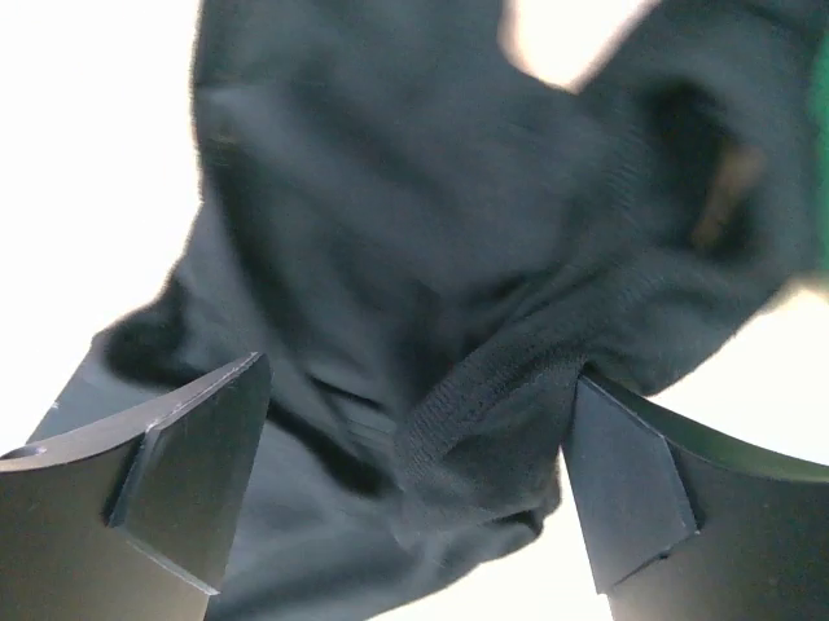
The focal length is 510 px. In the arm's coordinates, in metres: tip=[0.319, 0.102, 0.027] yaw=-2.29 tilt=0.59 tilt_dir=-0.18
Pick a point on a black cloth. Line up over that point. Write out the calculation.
Black cloth: pixel (438, 232)
Going straight down, the gripper lands at: (416, 358)
Error right in the image ≈ 0.005 m
Error up in the image ≈ 0.039 m
Image right, in the arm's axes = (cos(yaw), sin(yaw)) = (cos(-2.29), sin(-2.29)) = (-0.659, -0.752)
Image up, in the arm's axes = (-sin(yaw), cos(yaw)) = (0.752, -0.659)
Move = error right * image right + error up * image up = 0.005 * (-0.659, -0.752) + 0.039 * (0.752, -0.659) = (0.026, -0.029) m
Goal = tip + move = (0.319, 0.102) + (0.026, -0.029) = (0.345, 0.073) m
Length of the move = sqrt(0.026^2 + (-0.029)^2) = 0.039 m
Lined up to begin with (within 0.02 m)? 0.039 >= 0.02, so no
